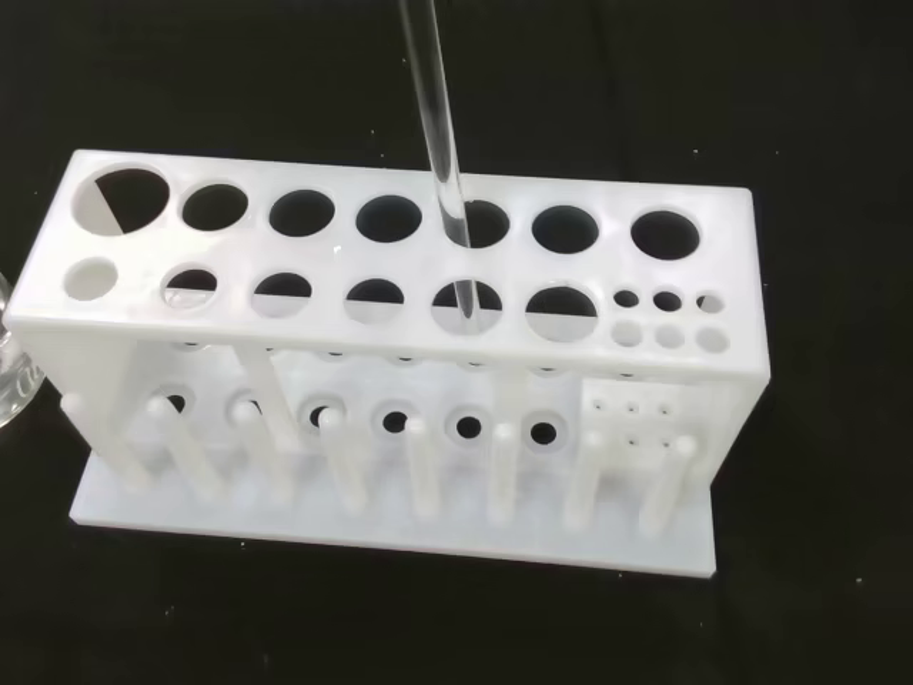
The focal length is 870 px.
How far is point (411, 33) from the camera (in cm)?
20.6
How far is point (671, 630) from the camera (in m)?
0.296
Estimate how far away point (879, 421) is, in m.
0.337
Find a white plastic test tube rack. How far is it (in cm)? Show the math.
Location: (261, 357)
Opposite edges: (20, 341), (765, 385)
Apparent span = sqrt((765 - 20)**2 + (385 - 341)**2) = 746 px
Physical span ~ 22.3 cm
Distance from the camera = focal length * physical span / apparent span = 870 * 22.3 / 746 = 26.0 cm
